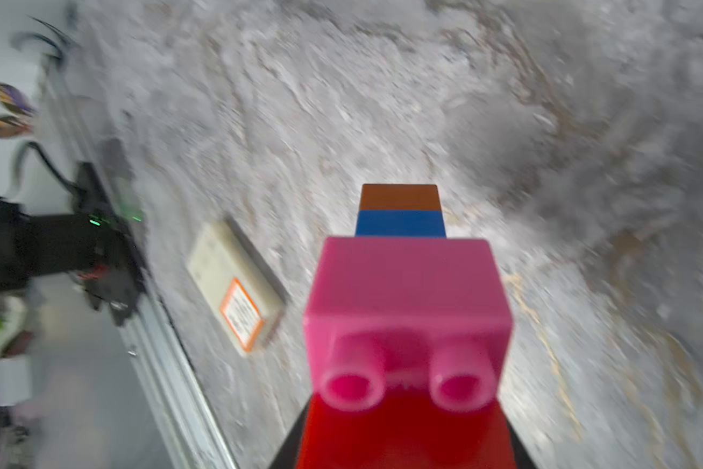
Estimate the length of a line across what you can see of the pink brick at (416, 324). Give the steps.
Real span ≈ 3.2 cm
Endpoints: (303, 323), (512, 325)
Span in pixels = sqrt((512 - 303)^2 + (325 - 323)^2) = 209 px
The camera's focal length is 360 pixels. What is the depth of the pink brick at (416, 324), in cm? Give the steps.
Distance from the camera = focal length * real span / span in pixels = 360 * 3.2 / 209 = 5.5 cm
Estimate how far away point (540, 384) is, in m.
0.18
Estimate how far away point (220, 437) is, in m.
0.31
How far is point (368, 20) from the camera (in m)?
0.22
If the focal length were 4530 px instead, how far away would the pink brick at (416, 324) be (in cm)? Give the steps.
Distance from the camera = focal length * real span / span in pixels = 4530 * 3.2 / 209 = 69.4 cm
